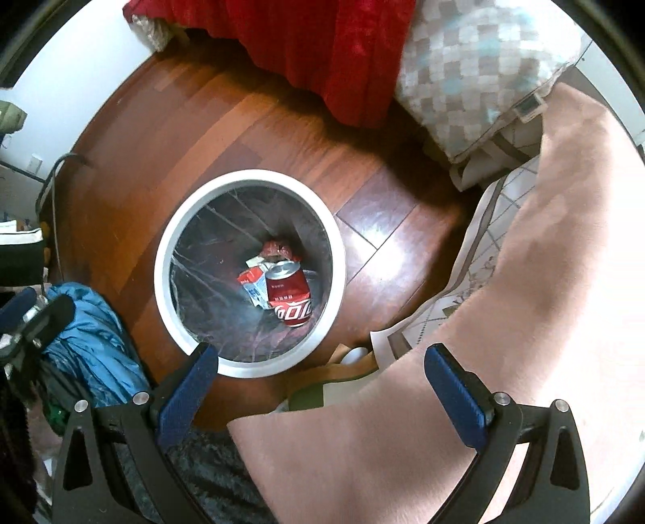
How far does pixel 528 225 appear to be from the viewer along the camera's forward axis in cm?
16.4

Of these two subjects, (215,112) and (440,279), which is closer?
(440,279)

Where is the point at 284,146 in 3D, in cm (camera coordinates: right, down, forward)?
(-9.2, -32.5, 57.0)

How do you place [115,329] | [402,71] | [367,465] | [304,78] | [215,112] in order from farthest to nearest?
[215,112] > [115,329] > [304,78] > [402,71] > [367,465]

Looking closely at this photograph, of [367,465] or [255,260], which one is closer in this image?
[367,465]

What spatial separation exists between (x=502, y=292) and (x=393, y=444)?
136 mm

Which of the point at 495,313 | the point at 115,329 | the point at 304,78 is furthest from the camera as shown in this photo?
the point at 115,329

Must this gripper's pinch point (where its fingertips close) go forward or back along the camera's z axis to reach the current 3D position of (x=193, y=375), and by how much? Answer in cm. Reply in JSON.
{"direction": "back", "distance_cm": 4.9}

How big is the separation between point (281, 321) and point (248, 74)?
2.635ft

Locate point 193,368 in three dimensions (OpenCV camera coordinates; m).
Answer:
(-0.049, 0.036, 0.082)

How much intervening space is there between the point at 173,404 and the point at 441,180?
626mm

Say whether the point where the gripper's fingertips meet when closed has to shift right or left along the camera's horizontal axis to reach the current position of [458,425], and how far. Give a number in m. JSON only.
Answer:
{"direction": "right", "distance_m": 0.049}

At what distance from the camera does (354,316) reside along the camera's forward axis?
1.689 ft

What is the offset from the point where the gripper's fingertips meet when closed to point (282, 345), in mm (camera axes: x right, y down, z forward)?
(-50, 55, 181)

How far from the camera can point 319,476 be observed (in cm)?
12.9

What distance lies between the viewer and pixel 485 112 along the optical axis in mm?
233

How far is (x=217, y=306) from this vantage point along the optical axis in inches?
14.75

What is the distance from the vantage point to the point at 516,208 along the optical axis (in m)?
0.23

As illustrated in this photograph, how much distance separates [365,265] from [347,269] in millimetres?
40

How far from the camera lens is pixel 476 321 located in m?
0.16

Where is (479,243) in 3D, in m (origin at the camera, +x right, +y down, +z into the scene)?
(0.218, -0.042, 0.290)

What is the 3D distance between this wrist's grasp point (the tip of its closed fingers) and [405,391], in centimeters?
8.4

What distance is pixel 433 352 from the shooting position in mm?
97

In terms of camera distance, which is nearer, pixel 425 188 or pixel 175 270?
pixel 175 270

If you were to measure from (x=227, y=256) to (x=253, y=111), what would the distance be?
0.48 meters

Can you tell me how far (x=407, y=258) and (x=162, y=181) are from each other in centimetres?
71.6

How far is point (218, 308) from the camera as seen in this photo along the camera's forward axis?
0.37 meters
